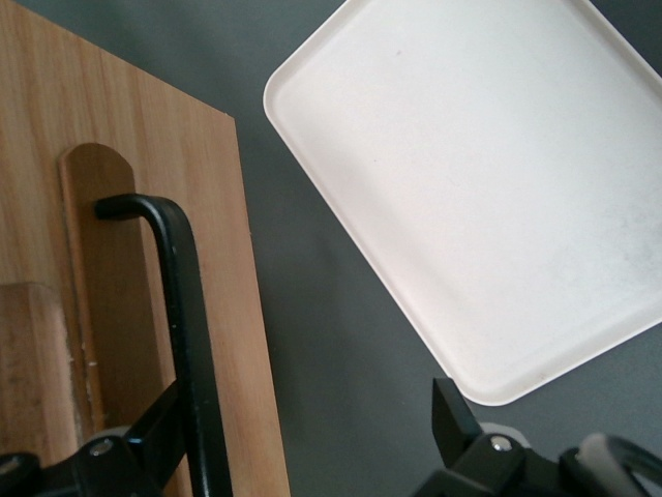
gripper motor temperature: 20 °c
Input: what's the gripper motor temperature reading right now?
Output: 20 °c
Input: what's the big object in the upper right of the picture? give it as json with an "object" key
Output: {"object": "white tray"}
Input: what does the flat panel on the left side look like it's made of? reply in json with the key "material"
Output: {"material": "wood"}
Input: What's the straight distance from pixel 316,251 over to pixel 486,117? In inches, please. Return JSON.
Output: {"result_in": 7.9}
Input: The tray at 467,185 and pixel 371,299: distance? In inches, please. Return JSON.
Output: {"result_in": 5.5}
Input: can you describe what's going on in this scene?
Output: a white tray with rounded corners sits on a dark grey surface, next to a wooden piece with a curved black handle. parts of a black gripper poke in along the bottom edge.
